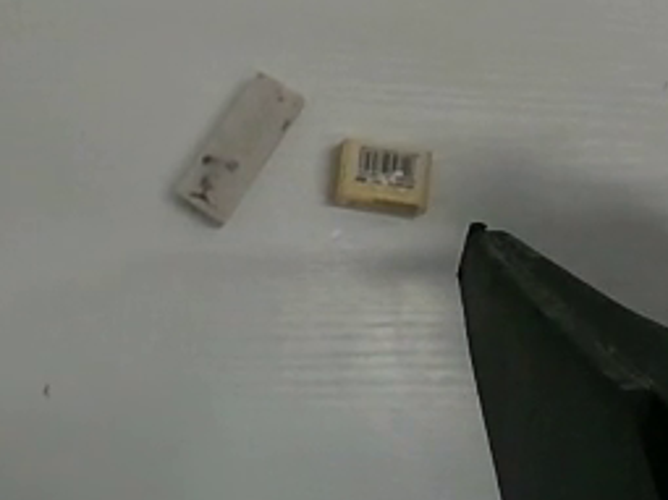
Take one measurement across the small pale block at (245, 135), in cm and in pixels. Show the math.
True span ~ 5.3 cm
Edges: (197, 208), (280, 84)
Span in pixels = sqrt((280 - 197)**2 + (208 - 84)**2) = 149 px
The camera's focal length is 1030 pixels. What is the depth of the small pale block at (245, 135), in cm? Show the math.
Distance from the camera = focal length * true span / span in pixels = 1030 * 5.3 / 149 = 36.6 cm
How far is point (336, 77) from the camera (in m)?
0.380
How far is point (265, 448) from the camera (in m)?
0.344
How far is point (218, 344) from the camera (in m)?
0.351
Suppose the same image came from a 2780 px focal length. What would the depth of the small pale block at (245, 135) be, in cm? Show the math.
Distance from the camera = focal length * true span / span in pixels = 2780 * 5.3 / 149 = 98.9 cm
